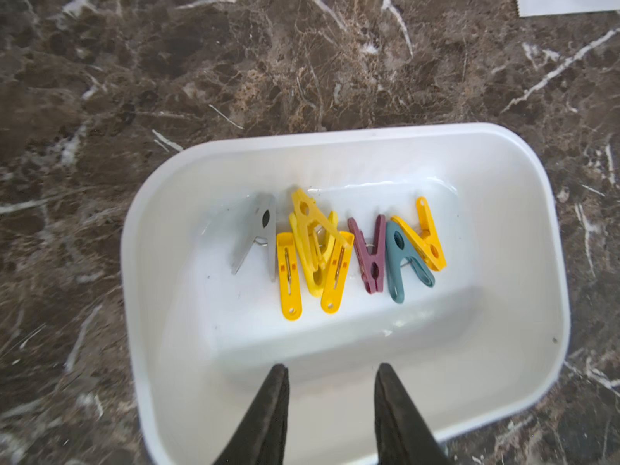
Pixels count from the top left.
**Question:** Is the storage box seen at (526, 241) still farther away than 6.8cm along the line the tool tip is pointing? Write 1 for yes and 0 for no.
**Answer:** 1

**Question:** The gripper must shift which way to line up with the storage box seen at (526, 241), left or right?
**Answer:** right

